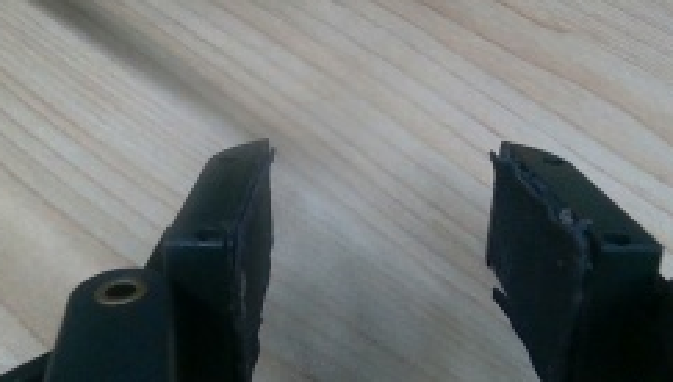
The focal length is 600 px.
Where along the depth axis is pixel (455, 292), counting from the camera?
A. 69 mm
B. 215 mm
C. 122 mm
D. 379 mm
C.
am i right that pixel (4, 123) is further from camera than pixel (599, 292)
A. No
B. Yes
B.
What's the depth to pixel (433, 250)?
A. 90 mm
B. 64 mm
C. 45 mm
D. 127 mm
D.
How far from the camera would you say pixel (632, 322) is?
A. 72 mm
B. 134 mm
A.
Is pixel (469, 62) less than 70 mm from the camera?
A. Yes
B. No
B.
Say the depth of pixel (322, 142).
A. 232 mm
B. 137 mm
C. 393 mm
B.
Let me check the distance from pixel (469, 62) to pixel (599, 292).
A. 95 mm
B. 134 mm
A.
